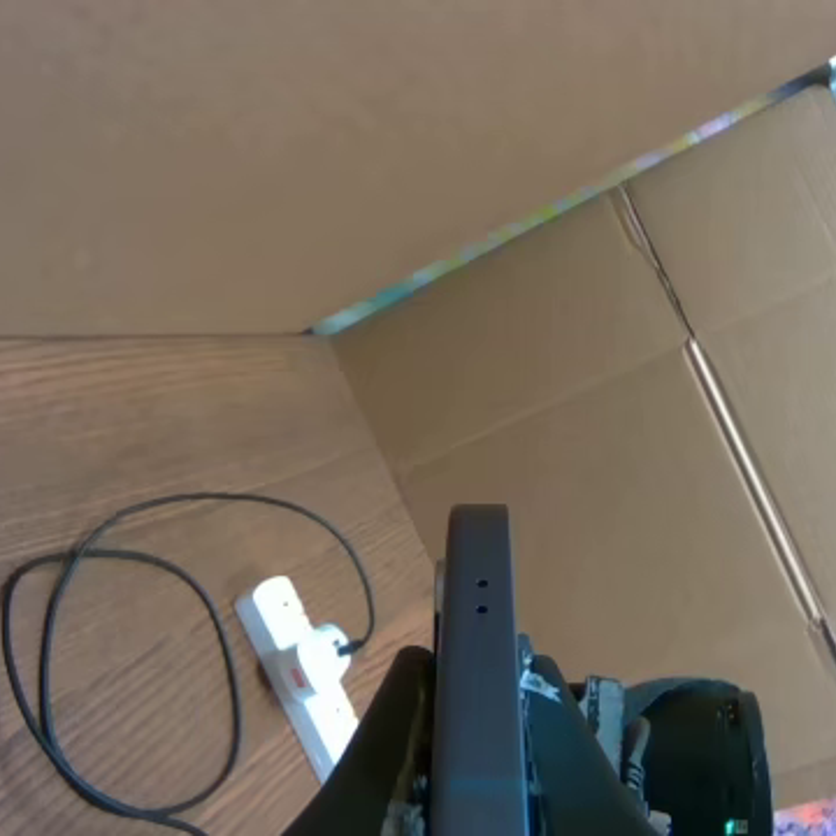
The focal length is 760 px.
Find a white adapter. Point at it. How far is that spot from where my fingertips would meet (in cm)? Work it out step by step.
Where the fingertips would meet: pixel (482, 686), depth ~ 9.5 cm
White adapter: pixel (305, 665), depth ~ 64.3 cm
Ahead = object depth - fingertip depth = 64.3 - 9.5 = 54.8 cm
Right of the fingertips ~ -15.7 cm
Down from the fingertips ~ 17.6 cm
Straight-line distance = sqrt(ahead**2 + right**2 + down**2) = sqrt(54.8**2 + (-15.7)**2 + 17.6**2) = 59.7 cm
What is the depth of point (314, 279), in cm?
79.9
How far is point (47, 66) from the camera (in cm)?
32.5
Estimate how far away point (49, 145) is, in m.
0.38
